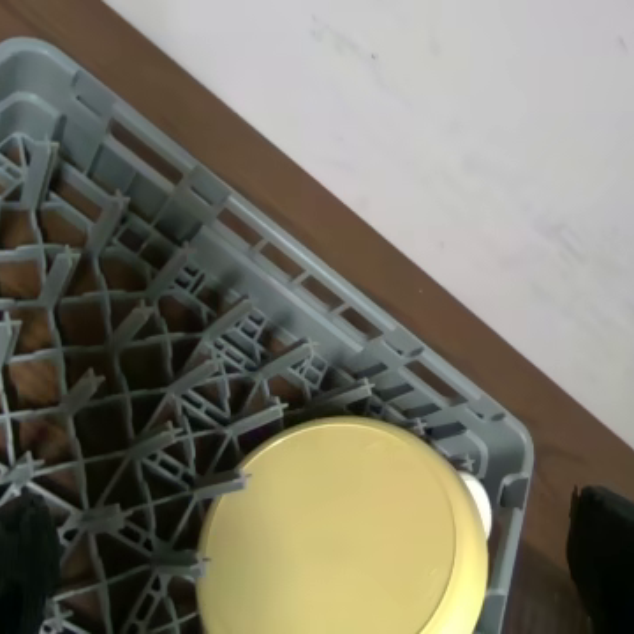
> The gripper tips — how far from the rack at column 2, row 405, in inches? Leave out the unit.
13
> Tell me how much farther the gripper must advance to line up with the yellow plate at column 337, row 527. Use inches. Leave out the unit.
7
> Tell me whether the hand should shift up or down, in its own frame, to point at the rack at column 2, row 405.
down
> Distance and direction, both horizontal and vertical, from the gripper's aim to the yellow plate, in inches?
1 to the right / 8 down
